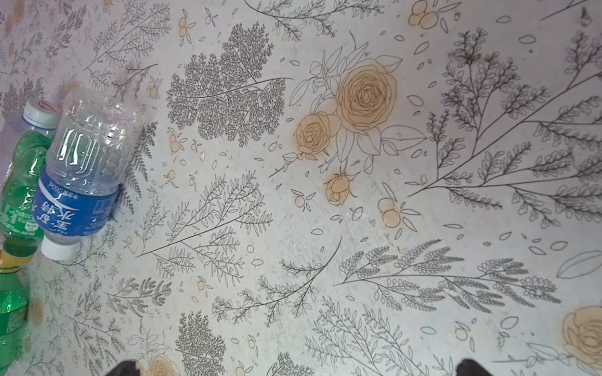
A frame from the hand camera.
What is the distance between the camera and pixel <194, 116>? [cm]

Pixel <194, 116> sits 28.4 cm from the camera.

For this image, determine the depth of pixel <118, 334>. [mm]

The range from the camera to pixel <118, 334> is 331 mm.

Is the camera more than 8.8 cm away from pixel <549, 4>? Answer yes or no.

Yes

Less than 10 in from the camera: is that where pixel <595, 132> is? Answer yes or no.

Yes

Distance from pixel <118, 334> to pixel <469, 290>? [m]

The distance of pixel <469, 290> from pixel <118, 334> is about 0.336 m.

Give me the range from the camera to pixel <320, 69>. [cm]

The z-distance from the camera to pixel <320, 69> is 22.2 cm.

